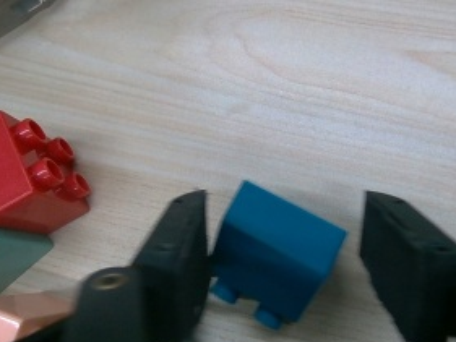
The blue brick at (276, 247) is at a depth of 9 cm.
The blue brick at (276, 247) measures 3 cm across.
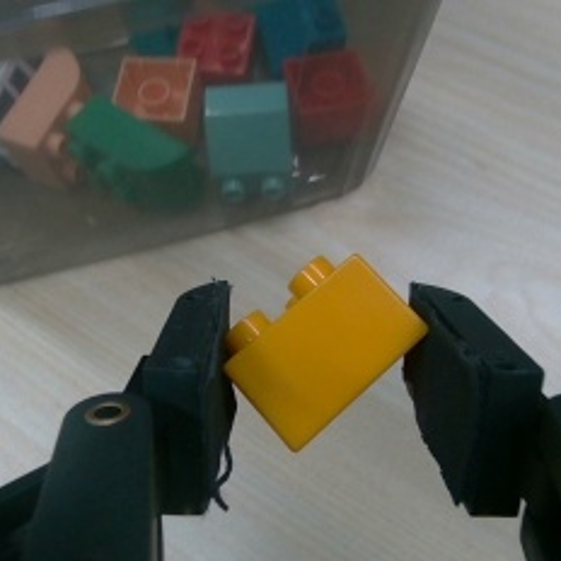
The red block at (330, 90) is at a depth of 15 cm.
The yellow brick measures 2 cm across.
